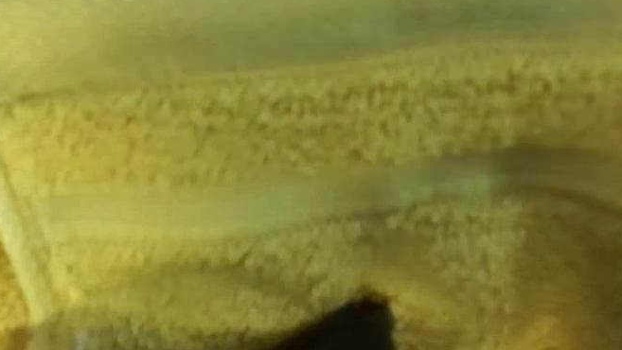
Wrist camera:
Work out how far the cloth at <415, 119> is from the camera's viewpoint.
Approx. 11.5 centimeters.
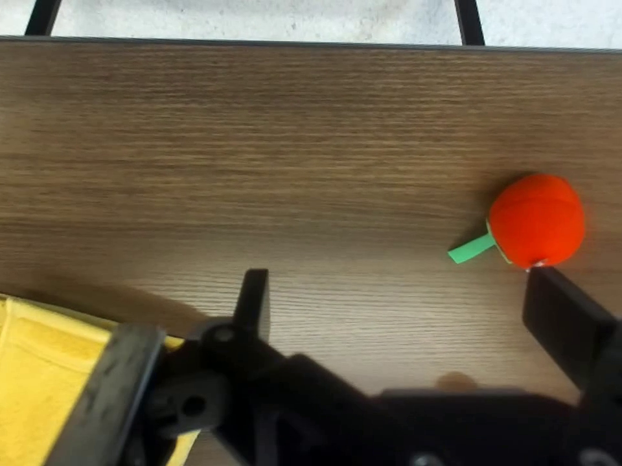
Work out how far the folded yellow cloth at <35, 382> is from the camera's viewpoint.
Approx. 34.8 centimeters.
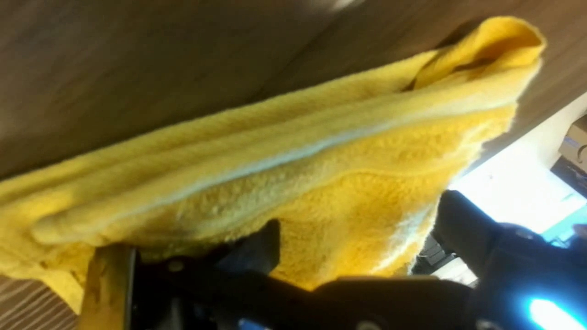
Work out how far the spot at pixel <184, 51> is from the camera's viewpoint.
Approx. 8.4 centimeters.
